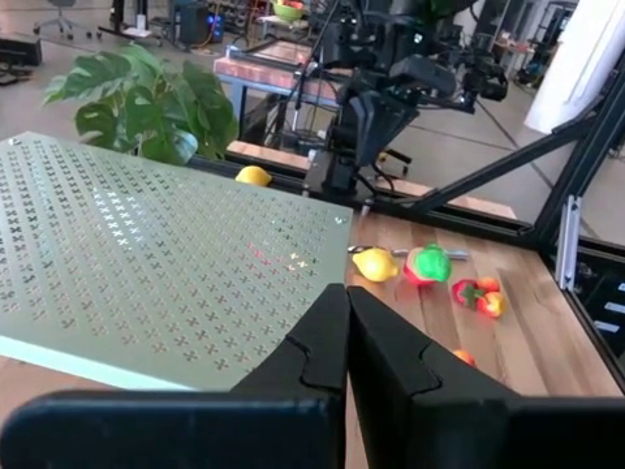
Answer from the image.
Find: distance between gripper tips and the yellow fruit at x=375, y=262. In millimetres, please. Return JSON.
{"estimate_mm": 444}
